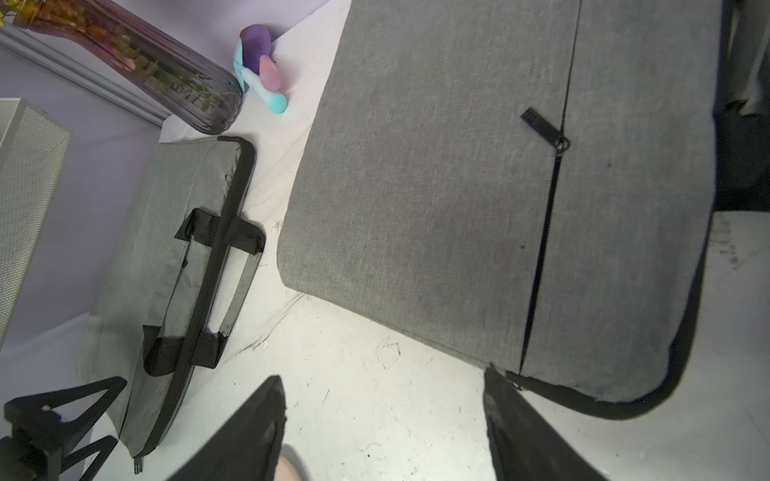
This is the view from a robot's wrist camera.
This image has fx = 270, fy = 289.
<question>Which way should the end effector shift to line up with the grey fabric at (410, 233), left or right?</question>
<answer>Right.</answer>
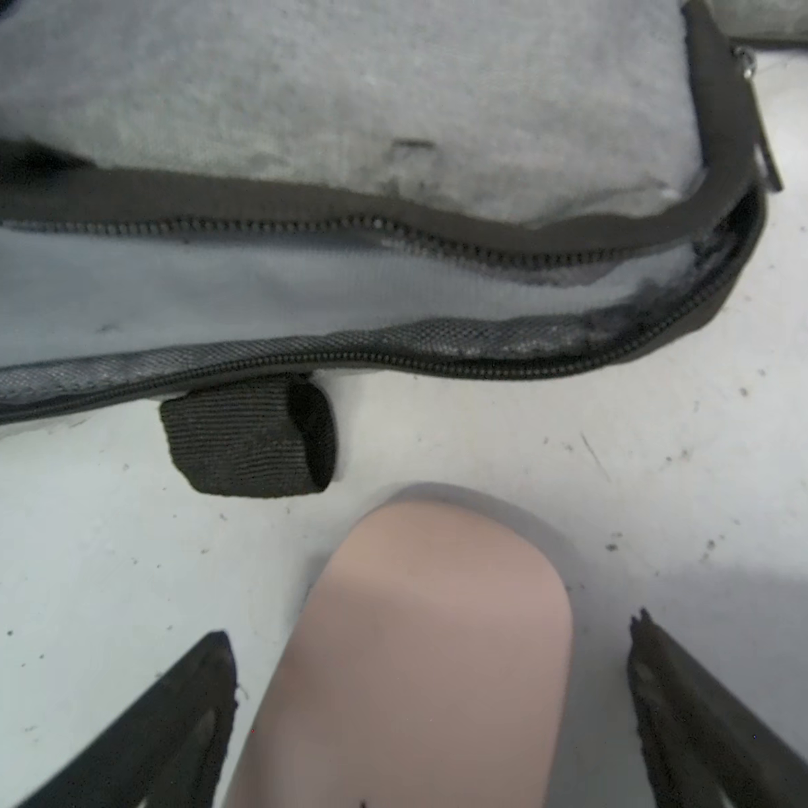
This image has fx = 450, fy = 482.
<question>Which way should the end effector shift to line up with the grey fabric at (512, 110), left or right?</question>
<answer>Right.</answer>
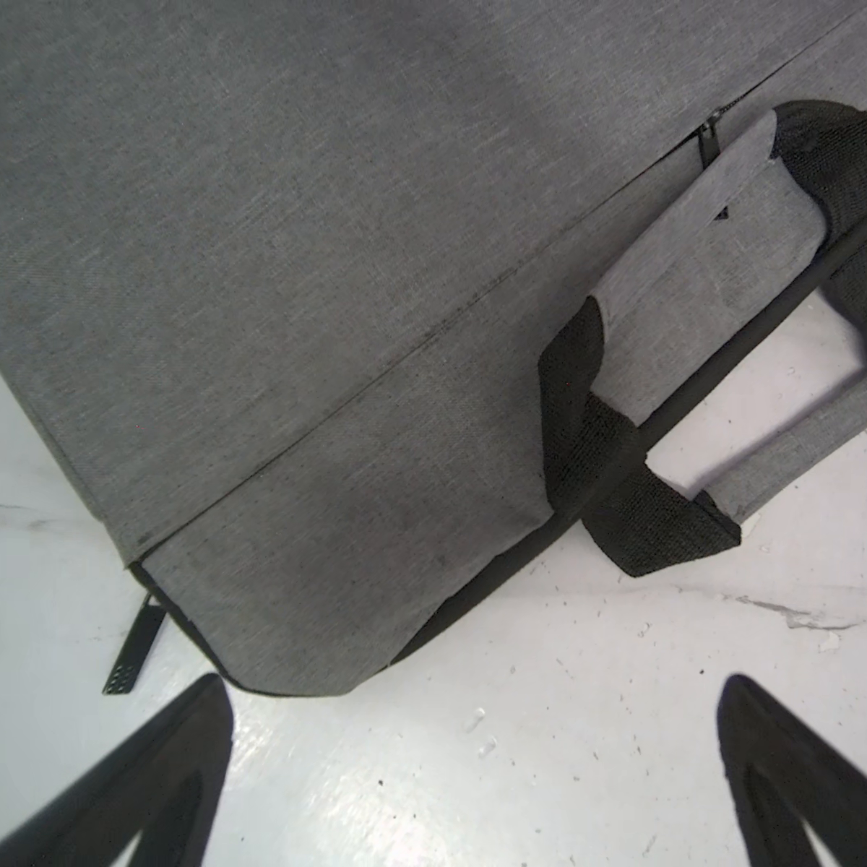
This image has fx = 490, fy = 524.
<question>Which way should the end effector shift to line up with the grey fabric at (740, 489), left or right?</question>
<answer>Right.</answer>
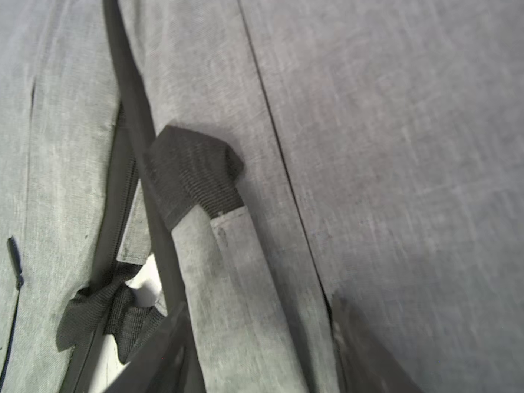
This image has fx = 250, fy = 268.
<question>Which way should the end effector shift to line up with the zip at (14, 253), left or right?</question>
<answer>Left.</answer>
